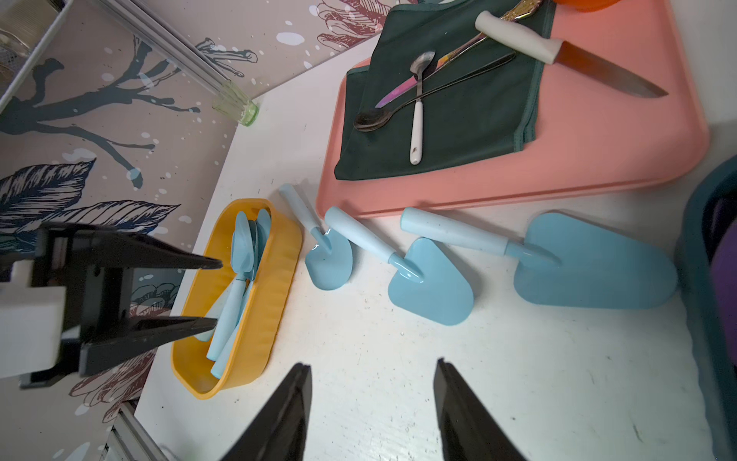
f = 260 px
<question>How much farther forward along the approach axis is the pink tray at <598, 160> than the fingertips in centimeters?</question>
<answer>15.9 cm.</answer>
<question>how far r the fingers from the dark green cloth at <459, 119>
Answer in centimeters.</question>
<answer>28.5 cm.</answer>
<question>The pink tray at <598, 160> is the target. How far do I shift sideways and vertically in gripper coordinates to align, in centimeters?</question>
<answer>Right by 19.2 cm, up by 3.8 cm.</answer>
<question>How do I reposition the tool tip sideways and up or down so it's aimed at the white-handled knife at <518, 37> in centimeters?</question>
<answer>Right by 15.6 cm, up by 13.4 cm.</answer>
